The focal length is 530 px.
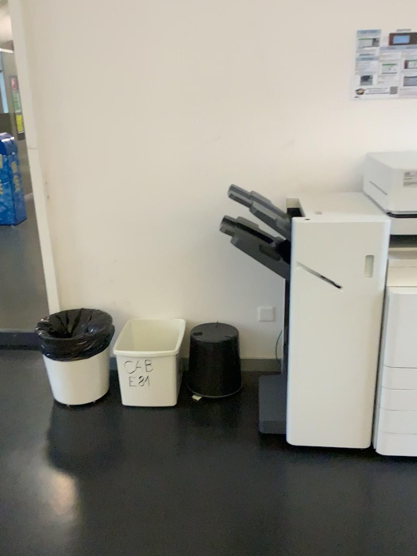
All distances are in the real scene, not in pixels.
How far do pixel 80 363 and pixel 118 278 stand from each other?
20.3 inches

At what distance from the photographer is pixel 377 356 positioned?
209 cm

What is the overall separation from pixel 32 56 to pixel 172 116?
70 cm

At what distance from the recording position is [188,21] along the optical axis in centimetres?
239

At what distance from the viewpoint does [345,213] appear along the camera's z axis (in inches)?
79.6

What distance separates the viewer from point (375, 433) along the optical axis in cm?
220

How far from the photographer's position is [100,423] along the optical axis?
250 cm

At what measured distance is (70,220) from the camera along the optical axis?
274cm

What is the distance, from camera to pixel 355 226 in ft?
6.29

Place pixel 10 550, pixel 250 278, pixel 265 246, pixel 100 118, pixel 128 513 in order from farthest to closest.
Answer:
pixel 250 278 > pixel 100 118 > pixel 265 246 > pixel 128 513 > pixel 10 550

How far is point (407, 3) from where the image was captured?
2.31 meters

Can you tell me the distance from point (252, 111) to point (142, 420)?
1554mm

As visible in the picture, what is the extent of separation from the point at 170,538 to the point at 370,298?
112 cm

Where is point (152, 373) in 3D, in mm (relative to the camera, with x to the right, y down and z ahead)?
(-268, 459, 2558)

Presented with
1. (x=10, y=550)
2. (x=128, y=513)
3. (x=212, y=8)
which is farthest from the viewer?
(x=212, y=8)

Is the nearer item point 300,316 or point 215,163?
point 300,316

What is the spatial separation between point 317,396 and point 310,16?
5.41ft

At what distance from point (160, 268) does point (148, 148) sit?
620mm

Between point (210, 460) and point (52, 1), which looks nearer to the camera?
point (210, 460)

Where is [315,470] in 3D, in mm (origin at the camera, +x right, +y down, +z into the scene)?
(430, 776, 2147)

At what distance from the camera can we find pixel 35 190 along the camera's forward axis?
2670mm

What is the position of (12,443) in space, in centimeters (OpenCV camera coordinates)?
(-87, 74, 237)

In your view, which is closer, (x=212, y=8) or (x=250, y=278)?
(x=212, y=8)
